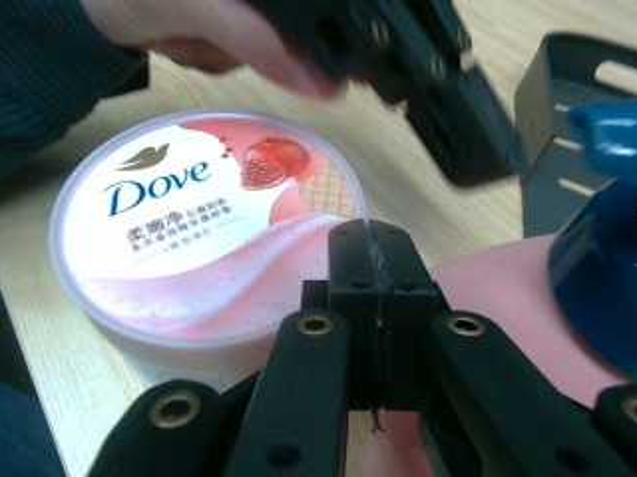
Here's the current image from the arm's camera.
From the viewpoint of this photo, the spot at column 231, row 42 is 13 centimetres away.
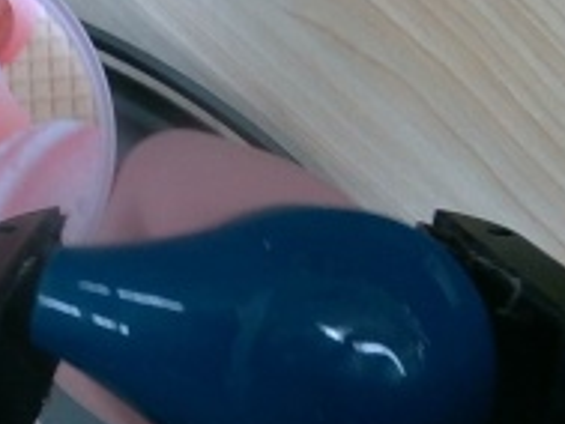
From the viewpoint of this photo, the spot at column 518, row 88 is 24 centimetres away.
